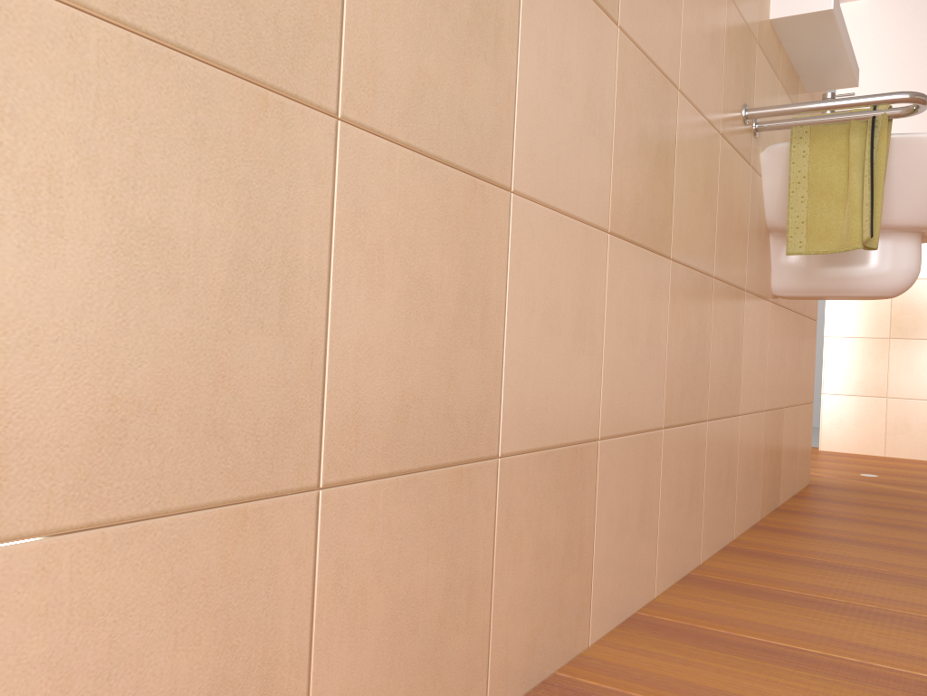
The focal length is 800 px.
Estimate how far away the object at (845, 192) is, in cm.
165.9
